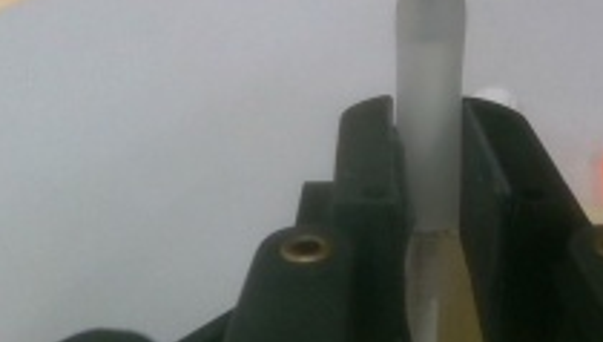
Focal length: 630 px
State how much farther from the camera the spot at pixel (x=188, y=76) is than the spot at pixel (x=492, y=139). Answer in a sentence.
Behind the spot at pixel (x=492, y=139), at a greater camera distance, sits the spot at pixel (x=188, y=76), by 8.7 inches.
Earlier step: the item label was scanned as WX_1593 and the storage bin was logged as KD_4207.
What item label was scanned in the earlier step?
WX_1593
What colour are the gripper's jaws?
Black
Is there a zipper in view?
No
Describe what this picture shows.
A dark gripper holds a translucent, whitish, tube-like object between its jaws above a plain pale surface.
